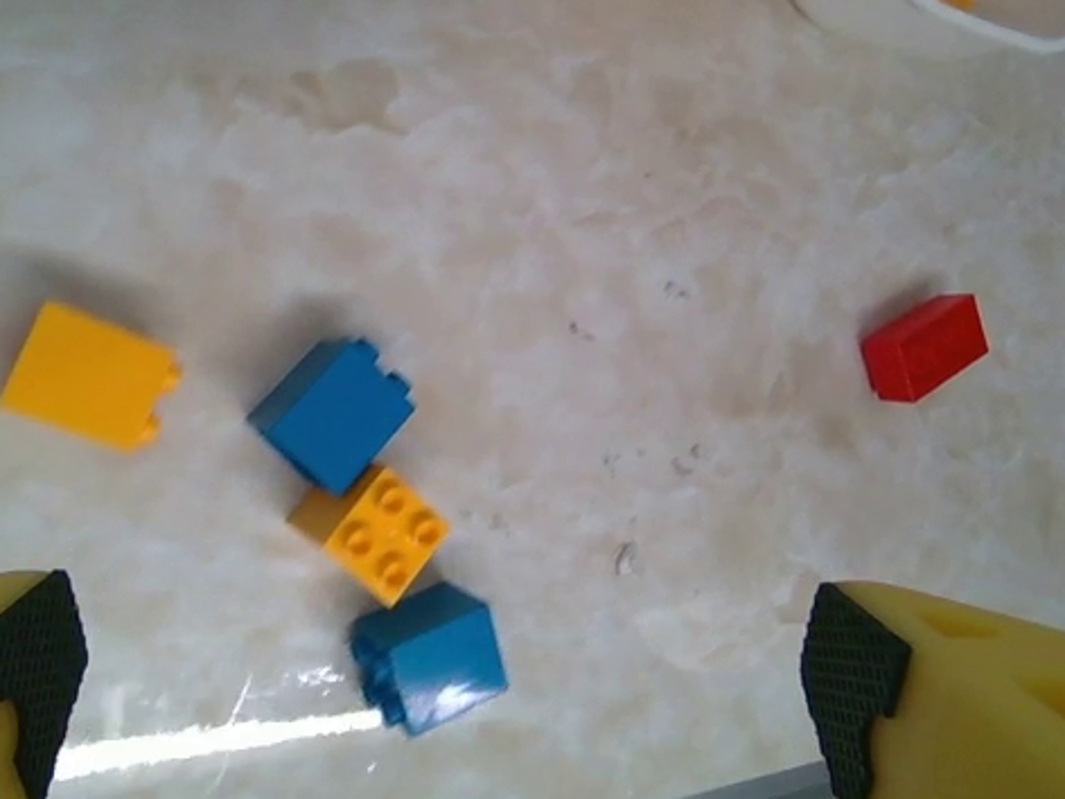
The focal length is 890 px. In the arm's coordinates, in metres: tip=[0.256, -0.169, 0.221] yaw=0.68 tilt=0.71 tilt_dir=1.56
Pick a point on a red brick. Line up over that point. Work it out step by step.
Red brick: at (923, 346)
Where the gripper would land: (137, 453)
Gap right in the image ≈ 0.356 m
Gap up in the image ≈ 0.035 m
Image right, in the arm's axes = (cos(yaw), sin(yaw)) = (cos(0.68), sin(0.68)) = (0.778, 0.629)
Image up, in the arm's axes = (-sin(yaw), cos(yaw)) = (-0.629, 0.778)
Move = gap right × image right + gap up × image up = 0.356 × (0.778, 0.629) + 0.035 × (-0.629, 0.778) = (0.255, 0.251) m
New position = tip + move = (0.256, -0.169) + (0.255, 0.251) = (0.511, 0.082) m
Distance to move = √(0.255² + 0.251²) = 0.358 m
Lined up before the move (within 0.02 m)? 0.358 ≥ 0.02, so no
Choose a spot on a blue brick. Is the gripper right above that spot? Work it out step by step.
Blue brick: at (335, 414)
Where the gripper would land: (137, 453)
Gap right in the image ≈ 0.058 m
Gap up in the image ≈ 0.010 m
Image right, in the arm's axes = (cos(yaw), sin(yaw)) = (cos(0.68), sin(0.68)) = (0.778, 0.629)
Image up, in the arm's axes = (-sin(yaw), cos(yaw)) = (-0.629, 0.778)
Move = gap right × image right + gap up × image up = 0.058 × (0.778, 0.629) + 0.010 × (-0.629, 0.778) = (0.039, 0.044) m
New position = tip + move = (0.256, -0.169) + (0.039, 0.044) = (0.295, -0.125) m
Distance to move = √(0.039² + 0.044²) = 0.059 m
Lined up (within 0.02 m)? 0.059 ≥ 0.02, so no
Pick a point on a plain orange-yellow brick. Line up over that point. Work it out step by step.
Plain orange-yellow brick: at (91, 375)
Where the gripper would land: (137, 453)
Gap right in the image ≈ -0.014 m
Gap up in the image ≈ 0.022 m
Image right, in the arm's axes = (cos(yaw), sin(yaw)) = (cos(0.68), sin(0.68)) = (0.778, 0.629)
Image up, in the arm's axes = (-sin(yaw), cos(yaw)) = (-0.629, 0.778)
Move = gap right × image right + gap up × image up = -0.014 × (0.778, 0.629) + 0.022 × (-0.629, 0.778) = (-0.025, 0.008) m
New position = tip + move = (0.256, -0.169) + (-0.025, 0.008) = (0.231, -0.161) m
Distance to move = √((-0.025)² + 0.008²) = 0.026 m
Lined up before the move (within 0.02 m)? 0.026 ≥ 0.02, so no
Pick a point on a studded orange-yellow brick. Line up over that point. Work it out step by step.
Studded orange-yellow brick: at (382, 533)
Where the gripper would land: (137, 453)
Gap right in the image ≈ 0.071 m
Gap up in the image ≈ -0.027 m
Image right, in the arm's axes = (cos(yaw), sin(yaw)) = (cos(0.68), sin(0.68)) = (0.778, 0.629)
Image up, in the arm's axes = (-sin(yaw), cos(yaw)) = (-0.629, 0.778)
Move = gap right × image right + gap up × image up = 0.071 × (0.778, 0.629) + (-0.027) × (-0.629, 0.778) = (0.072, 0.024) m
New position = tip + move = (0.256, -0.169) + (0.072, 0.024) = (0.328, -0.145) m
Distance to move = √(0.072² + 0.024²) = 0.076 m
Lined up before the move (within 0.02 m)? 0.076 ≥ 0.02, so no
